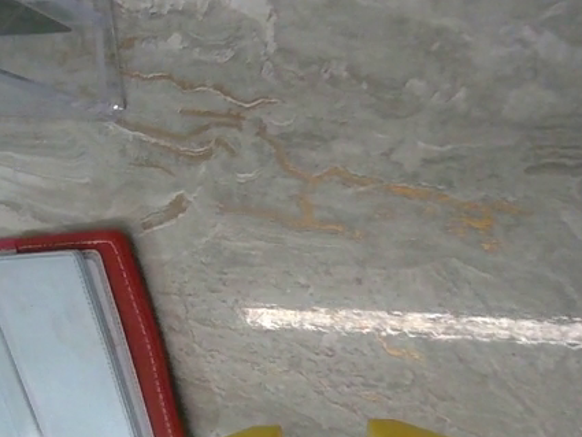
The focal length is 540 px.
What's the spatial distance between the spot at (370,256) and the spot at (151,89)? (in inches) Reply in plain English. The direct distance between the spot at (370,256) and the spot at (151,89) works out to 3.4 inches.
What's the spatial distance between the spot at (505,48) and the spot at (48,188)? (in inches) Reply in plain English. The direct distance between the spot at (505,48) and the spot at (48,188) works out to 6.5 inches.
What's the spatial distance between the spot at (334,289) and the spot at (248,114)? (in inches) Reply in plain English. The direct distance between the spot at (334,289) and the spot at (248,114) works out to 2.3 inches.
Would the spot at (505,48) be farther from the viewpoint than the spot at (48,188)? No.
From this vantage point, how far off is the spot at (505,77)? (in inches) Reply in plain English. The camera sees the spot at (505,77) at a depth of 5.0 inches.
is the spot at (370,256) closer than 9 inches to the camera Yes.
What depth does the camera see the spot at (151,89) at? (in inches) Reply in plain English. The z-distance from the camera to the spot at (151,89) is 6.8 inches.
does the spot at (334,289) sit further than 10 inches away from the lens No.
